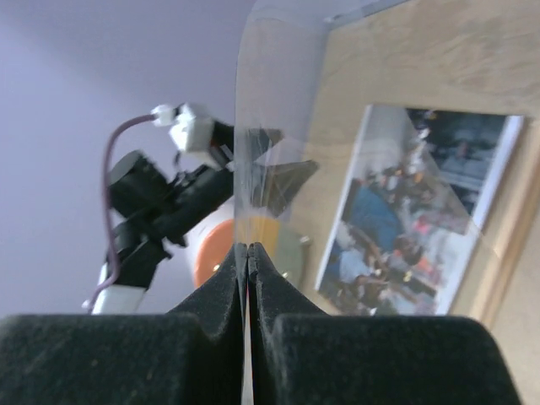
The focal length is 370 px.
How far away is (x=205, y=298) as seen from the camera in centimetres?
8.4

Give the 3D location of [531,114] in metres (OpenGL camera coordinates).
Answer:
(0.317, 0.107, -0.460)

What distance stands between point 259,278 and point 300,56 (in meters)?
0.889

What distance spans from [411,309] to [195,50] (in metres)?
0.671

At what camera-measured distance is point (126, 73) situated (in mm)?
755

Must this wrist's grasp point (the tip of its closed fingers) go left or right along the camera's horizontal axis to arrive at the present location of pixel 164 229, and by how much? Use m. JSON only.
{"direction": "left", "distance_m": 0.122}

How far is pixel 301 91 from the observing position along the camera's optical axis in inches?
35.72

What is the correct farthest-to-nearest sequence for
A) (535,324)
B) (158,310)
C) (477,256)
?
(158,310), (477,256), (535,324)

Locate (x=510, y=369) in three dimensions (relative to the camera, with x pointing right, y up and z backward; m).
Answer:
(0.285, -0.198, -0.442)

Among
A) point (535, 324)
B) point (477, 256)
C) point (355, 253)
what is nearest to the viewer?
point (535, 324)

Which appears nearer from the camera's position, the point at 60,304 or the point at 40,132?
the point at 40,132

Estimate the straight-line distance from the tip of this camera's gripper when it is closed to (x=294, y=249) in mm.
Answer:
687

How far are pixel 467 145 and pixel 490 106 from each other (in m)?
0.057

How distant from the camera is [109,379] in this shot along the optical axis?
0.029 meters

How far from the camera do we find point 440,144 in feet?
1.859

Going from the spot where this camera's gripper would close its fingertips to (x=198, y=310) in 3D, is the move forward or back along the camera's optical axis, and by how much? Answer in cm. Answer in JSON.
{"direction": "back", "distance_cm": 7.2}

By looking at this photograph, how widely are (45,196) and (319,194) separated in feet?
1.926

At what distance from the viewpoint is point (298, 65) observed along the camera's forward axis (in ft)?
2.955

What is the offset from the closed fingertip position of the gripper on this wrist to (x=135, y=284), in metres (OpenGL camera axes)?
(-0.164, -0.088, -0.311)

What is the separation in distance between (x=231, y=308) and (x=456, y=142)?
55.0cm

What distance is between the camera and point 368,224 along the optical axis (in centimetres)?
68.5

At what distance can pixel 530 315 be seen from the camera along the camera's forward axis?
0.432 metres

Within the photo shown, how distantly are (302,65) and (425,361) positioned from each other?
941mm

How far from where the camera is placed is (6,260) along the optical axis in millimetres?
732

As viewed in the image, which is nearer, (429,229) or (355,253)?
(429,229)

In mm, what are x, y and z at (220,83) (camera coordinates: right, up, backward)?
(-115, 271, -839)

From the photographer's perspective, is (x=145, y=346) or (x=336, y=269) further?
(x=336, y=269)
